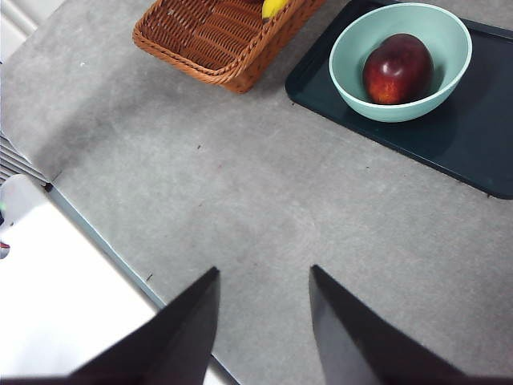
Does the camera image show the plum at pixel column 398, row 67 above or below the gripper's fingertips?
Above.

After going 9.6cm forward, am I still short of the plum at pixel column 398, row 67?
Yes.

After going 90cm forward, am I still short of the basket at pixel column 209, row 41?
No.

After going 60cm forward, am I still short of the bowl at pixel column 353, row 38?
No.

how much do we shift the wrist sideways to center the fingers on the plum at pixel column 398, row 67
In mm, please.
Right 120mm.

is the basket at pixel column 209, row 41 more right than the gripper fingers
No.

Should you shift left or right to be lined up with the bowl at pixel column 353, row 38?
Right.

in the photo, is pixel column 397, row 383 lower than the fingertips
Yes.

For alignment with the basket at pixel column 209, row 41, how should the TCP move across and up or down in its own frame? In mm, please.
Left 72mm / up 84mm.

